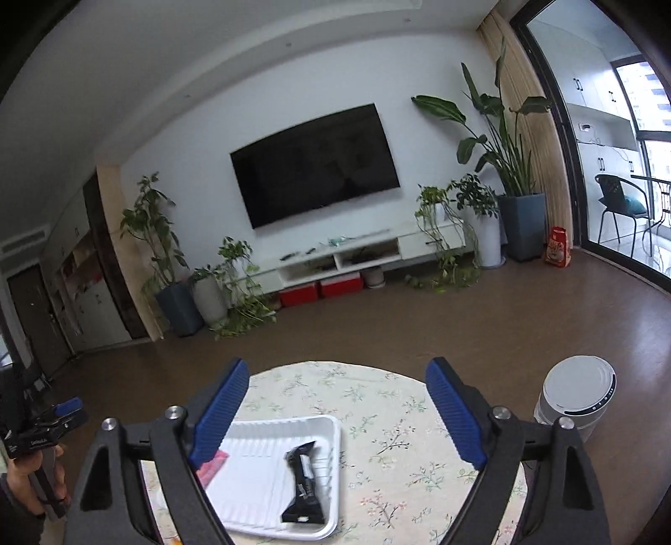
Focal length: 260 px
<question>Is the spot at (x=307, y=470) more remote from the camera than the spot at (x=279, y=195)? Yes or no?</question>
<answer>no</answer>
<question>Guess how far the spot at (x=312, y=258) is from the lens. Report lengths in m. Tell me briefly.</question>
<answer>From the lens, the spot at (x=312, y=258) is about 2.12m away.</answer>
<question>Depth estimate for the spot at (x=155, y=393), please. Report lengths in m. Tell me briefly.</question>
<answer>From where the picture was taken, the spot at (x=155, y=393) is about 1.48m away.</answer>
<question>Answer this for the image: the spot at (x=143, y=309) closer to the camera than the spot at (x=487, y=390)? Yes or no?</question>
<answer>no</answer>
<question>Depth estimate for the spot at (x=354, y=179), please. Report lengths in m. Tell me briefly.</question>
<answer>From the viewpoint of this photo, the spot at (x=354, y=179) is 2.09m away.</answer>
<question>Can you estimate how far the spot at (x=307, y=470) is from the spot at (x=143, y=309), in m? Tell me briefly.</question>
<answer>The segment joining the spot at (x=143, y=309) and the spot at (x=307, y=470) has a length of 3.11m.</answer>
